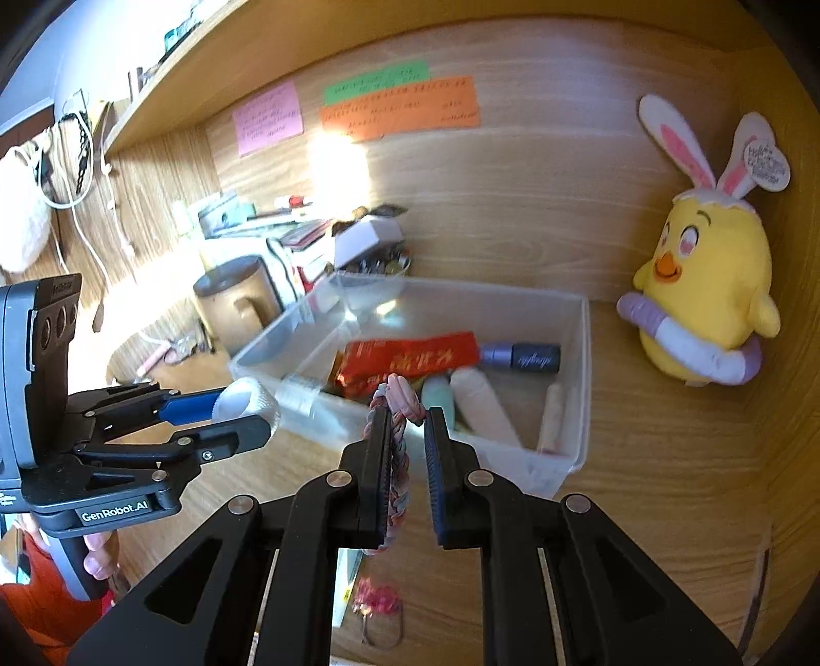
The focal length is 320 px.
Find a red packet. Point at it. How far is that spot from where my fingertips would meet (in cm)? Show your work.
Where the fingertips would meet: at (407, 427), depth ≈ 12.9 cm
Red packet: at (368, 361), depth ≈ 27.9 cm
Ahead = object depth - fingertip depth = 27.9 - 12.9 = 15.0 cm
Right of the fingertips ≈ -3.3 cm
Down from the fingertips ≈ -1.8 cm
Total distance = sqrt(ahead^2 + right^2 + down^2) = sqrt(15.0^2 + (-3.3)^2 + (-1.8)^2) = 15.5 cm
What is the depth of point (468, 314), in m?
0.290
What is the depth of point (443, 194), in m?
0.352
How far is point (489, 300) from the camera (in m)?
0.272
